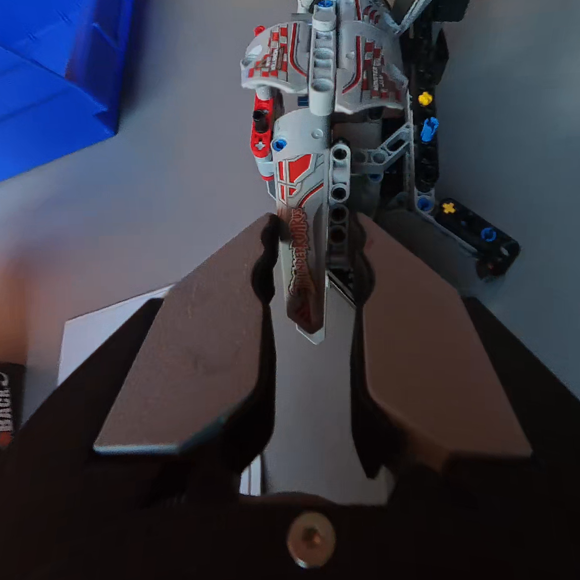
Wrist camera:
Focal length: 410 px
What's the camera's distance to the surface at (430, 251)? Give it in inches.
Looks like 7.2 inches.
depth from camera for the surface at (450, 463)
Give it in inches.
Approximately 2.5 inches.
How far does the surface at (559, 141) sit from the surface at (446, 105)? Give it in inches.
Roughly 2.3 inches.
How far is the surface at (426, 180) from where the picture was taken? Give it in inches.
5.6 inches.
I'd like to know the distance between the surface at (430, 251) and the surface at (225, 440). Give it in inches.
Close to 5.6 inches.
